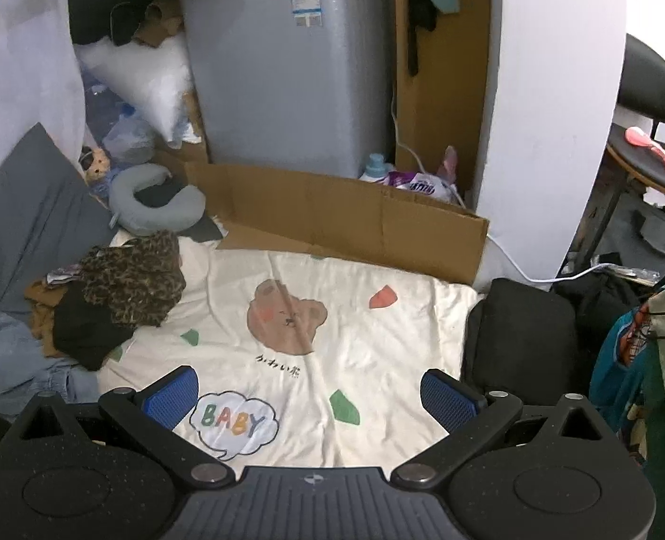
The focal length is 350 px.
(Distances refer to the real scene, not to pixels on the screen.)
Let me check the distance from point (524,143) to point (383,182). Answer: I'd say 362 millimetres.
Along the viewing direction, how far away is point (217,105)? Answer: Maybe 859 millimetres.
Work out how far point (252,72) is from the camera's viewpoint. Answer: That's 752 millimetres.
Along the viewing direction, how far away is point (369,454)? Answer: Maybe 543 millimetres.
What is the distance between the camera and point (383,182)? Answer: Approximately 836 millimetres.
